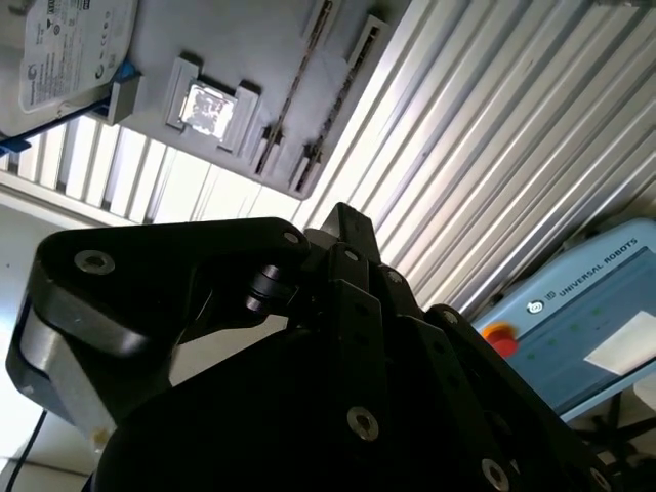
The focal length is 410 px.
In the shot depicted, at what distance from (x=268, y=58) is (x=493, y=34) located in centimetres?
17.0

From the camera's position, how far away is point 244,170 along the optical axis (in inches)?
13.70

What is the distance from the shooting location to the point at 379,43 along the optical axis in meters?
0.289

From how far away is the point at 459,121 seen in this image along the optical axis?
336 mm

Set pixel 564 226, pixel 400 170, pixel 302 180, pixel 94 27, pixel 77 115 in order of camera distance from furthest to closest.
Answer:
pixel 564 226, pixel 400 170, pixel 302 180, pixel 77 115, pixel 94 27

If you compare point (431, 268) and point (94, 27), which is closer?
point (94, 27)

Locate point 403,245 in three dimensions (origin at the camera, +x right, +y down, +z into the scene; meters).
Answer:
(0.076, 0.000, 0.403)

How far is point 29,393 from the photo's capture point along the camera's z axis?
0.081 meters

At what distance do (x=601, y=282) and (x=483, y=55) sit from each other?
24.3 centimetres

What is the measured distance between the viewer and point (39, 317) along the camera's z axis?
0.237 ft

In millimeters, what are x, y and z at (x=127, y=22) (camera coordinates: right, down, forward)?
(-135, -152, 272)

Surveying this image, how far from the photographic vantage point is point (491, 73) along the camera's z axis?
315 mm

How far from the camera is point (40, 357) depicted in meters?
0.075

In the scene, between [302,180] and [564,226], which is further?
[564,226]

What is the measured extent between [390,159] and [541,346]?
265 millimetres

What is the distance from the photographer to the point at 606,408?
1608 millimetres

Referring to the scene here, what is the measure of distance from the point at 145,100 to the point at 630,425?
2.092 m

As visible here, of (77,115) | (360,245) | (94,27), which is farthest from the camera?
(77,115)

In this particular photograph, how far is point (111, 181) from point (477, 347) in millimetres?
355

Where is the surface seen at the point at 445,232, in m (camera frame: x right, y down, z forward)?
(0.115, -0.013, 0.394)

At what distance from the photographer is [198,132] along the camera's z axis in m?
0.327

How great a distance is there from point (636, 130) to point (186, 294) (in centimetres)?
40.3

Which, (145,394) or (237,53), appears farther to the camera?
(237,53)
